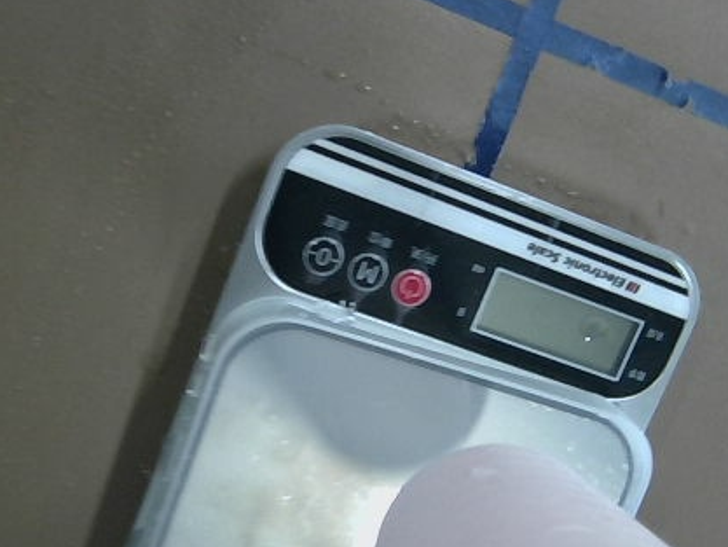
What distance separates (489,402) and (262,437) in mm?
69

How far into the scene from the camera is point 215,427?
23.2 cm

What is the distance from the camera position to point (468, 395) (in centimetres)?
24.4

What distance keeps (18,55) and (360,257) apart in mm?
117

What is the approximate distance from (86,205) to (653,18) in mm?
192

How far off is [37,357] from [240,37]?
0.390ft

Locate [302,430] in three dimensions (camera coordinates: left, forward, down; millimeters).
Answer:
(18, 237, 46)

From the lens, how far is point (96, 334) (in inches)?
10.09

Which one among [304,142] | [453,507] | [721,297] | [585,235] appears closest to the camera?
[453,507]

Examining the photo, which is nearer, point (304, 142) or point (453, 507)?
point (453, 507)

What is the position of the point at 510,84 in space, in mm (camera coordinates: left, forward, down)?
(-47, 265, -61)

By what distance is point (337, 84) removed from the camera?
0.835 feet

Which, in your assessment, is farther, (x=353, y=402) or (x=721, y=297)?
(x=721, y=297)

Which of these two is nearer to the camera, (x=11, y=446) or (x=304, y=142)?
(x=304, y=142)

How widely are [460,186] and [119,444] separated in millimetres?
139

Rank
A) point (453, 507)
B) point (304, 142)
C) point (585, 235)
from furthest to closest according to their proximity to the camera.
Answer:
point (585, 235)
point (304, 142)
point (453, 507)

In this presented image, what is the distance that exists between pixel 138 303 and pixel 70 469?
2.39 inches

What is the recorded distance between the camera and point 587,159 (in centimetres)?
27.5

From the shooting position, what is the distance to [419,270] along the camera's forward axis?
248 millimetres

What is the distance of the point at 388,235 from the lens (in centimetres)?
24.4

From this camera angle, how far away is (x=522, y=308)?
25.7 centimetres

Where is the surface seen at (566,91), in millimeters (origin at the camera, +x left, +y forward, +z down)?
(-66, 269, -59)

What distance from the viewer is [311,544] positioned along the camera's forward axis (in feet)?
0.802
